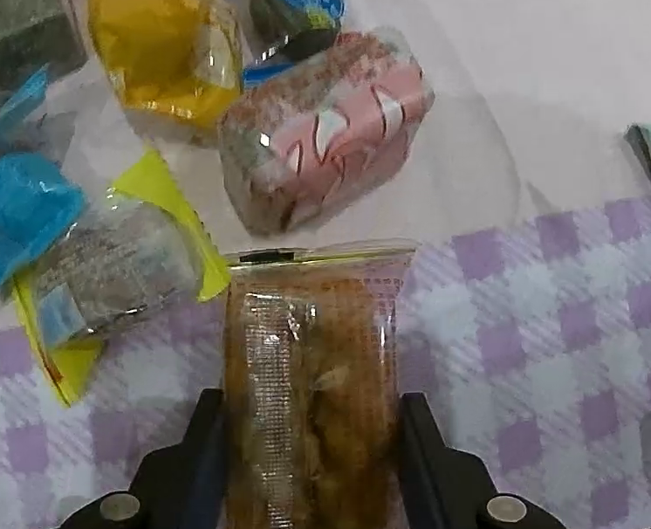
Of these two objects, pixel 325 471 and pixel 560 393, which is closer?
pixel 325 471

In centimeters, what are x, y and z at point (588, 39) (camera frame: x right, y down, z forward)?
(9.6, -8.1, 16.5)

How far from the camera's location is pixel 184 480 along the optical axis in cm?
8.4

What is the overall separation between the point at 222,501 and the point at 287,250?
0.200 ft

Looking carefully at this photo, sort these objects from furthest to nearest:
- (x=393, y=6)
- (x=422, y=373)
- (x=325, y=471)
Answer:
1. (x=393, y=6)
2. (x=422, y=373)
3. (x=325, y=471)

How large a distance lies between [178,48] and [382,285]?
0.075 meters

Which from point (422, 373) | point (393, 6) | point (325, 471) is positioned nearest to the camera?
point (325, 471)

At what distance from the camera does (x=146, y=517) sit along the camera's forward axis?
7.4cm

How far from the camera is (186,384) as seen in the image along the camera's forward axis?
0.409ft

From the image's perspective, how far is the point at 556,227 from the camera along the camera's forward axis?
0.146 metres

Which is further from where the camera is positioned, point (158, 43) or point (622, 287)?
point (622, 287)

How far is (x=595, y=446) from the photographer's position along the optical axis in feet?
0.435

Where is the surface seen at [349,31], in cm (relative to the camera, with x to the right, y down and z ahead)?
(0.8, -7.0, 15.1)

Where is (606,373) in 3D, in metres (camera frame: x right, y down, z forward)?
(0.082, 0.032, 0.139)

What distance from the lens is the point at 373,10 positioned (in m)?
0.155

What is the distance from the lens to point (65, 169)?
0.133 metres

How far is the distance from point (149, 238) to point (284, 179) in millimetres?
37

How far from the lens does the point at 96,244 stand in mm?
120

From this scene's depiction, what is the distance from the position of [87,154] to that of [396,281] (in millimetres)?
89

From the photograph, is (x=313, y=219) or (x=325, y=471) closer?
(x=325, y=471)

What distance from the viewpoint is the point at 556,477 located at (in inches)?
5.11

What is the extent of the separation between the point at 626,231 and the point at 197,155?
0.132m

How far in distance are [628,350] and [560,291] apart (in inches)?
1.27
